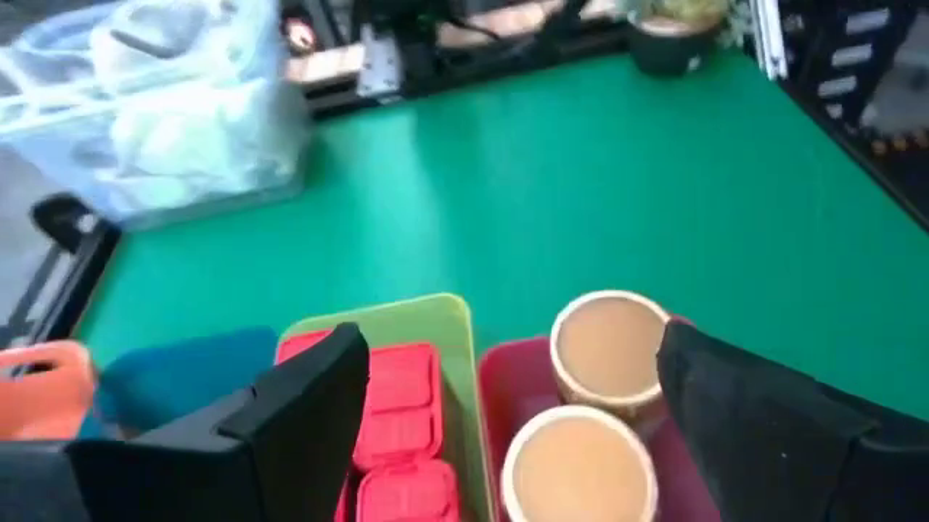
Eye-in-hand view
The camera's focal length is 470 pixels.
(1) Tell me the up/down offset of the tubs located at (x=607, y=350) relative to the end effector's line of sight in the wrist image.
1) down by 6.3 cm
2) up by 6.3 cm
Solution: 1)
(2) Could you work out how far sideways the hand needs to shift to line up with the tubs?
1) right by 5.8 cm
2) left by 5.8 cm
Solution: 1)
